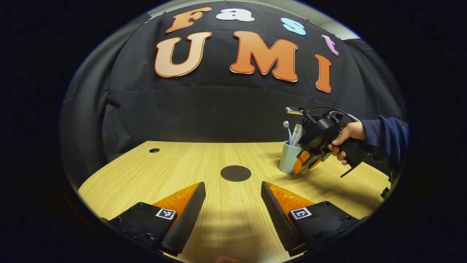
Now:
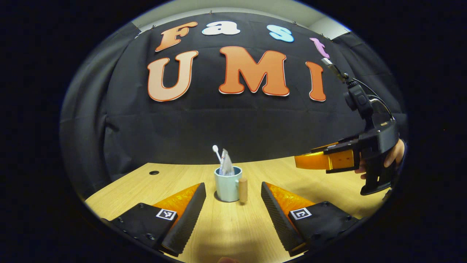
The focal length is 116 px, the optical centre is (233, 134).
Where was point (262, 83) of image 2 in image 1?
[272, 67]
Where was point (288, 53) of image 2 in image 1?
[299, 44]
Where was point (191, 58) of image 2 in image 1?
[204, 38]
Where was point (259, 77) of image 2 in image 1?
[270, 61]
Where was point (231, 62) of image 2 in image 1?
[244, 44]
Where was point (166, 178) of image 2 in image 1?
[167, 155]
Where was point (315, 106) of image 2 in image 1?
[320, 96]
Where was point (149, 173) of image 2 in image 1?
[149, 151]
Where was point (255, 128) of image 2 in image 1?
[262, 109]
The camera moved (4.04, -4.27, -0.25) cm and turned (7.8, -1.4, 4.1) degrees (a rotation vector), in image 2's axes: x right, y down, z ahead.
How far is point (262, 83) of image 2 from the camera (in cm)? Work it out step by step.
Same point in image 1: (272, 67)
Lens distortion: too large to triangulate
Depth by eye ≈ 53.9 cm
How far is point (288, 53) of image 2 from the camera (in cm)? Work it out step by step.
Same point in image 1: (299, 44)
Lens distortion: too large to triangulate
Depth by eye ≈ 48.9 cm
